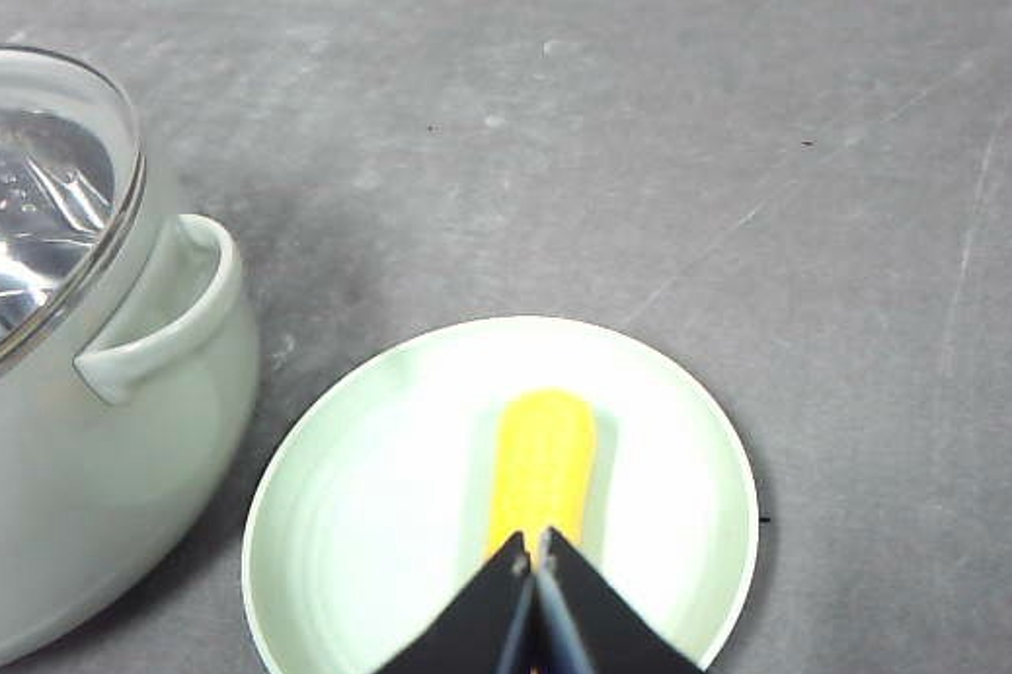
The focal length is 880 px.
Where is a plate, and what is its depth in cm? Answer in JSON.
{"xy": [363, 501], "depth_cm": 37.7}
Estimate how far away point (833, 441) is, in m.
0.38
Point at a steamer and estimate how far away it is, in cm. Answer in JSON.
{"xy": [34, 466], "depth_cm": 28.1}
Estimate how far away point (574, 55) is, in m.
0.58
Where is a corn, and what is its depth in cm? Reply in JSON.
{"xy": [548, 454], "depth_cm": 34.0}
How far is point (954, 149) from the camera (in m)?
0.48
